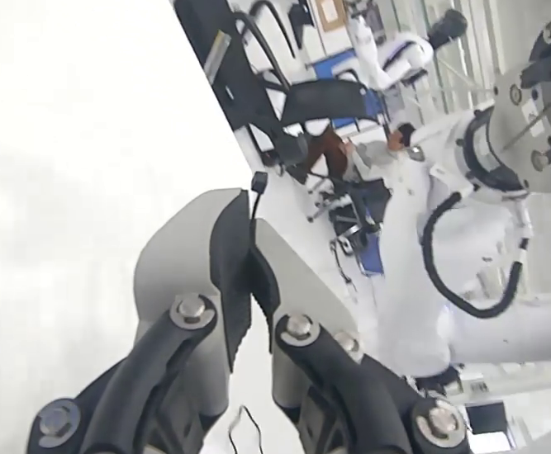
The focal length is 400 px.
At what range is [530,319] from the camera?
0.536 m

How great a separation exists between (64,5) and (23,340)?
1.041ft

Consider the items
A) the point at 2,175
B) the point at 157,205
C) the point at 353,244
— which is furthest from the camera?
the point at 353,244

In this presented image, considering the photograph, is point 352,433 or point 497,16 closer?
point 352,433

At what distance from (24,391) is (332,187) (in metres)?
3.654

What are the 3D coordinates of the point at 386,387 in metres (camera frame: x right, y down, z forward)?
(0.021, 0.030, 0.076)

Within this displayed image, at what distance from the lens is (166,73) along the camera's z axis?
53.6 centimetres

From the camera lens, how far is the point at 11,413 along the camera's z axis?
0.220 meters

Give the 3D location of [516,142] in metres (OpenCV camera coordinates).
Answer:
(0.140, -0.049, 0.234)

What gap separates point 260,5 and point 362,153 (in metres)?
2.312

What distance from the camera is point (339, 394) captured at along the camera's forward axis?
75mm

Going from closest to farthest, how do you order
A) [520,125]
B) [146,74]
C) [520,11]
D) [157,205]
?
[520,125]
[157,205]
[146,74]
[520,11]

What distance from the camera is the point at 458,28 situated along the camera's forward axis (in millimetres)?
2373

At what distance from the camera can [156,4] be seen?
1.828 feet

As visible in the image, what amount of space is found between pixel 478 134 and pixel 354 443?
0.257 m

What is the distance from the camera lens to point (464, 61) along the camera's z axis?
19.352ft

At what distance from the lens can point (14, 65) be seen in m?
0.287

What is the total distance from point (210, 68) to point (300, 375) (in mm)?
1180

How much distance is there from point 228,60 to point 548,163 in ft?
3.997

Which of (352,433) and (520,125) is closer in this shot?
(352,433)

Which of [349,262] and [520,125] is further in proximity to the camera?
[349,262]

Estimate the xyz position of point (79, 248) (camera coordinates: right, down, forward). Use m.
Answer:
(-0.158, 0.018, 0.307)

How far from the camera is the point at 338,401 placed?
0.075 metres
